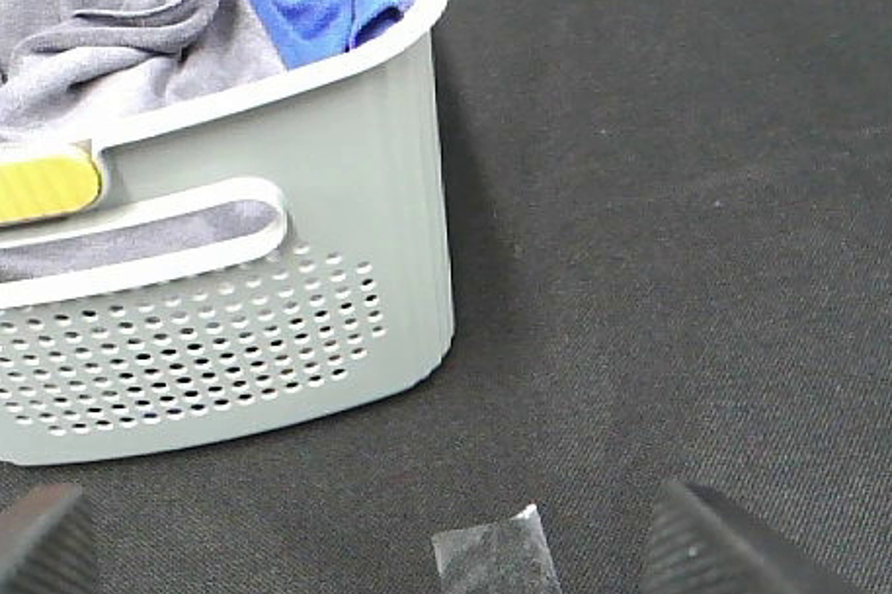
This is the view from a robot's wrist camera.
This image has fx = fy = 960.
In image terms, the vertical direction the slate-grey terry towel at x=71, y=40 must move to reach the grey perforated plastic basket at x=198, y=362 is down.
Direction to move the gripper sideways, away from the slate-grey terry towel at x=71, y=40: right.
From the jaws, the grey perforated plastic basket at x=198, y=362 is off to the left as seen in the photo.
